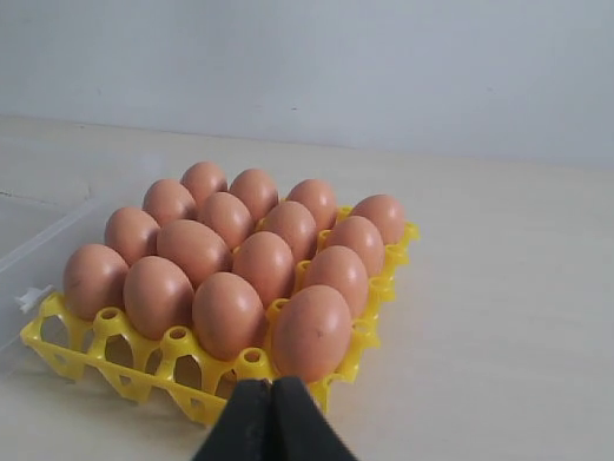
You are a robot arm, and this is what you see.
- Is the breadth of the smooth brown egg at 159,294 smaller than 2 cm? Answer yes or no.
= no
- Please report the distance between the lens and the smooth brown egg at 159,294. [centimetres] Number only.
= 34.3
